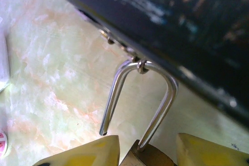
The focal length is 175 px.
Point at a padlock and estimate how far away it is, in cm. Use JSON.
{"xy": [145, 165], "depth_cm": 8.7}
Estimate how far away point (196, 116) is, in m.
0.10
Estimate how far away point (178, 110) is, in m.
0.11
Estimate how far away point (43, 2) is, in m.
0.22
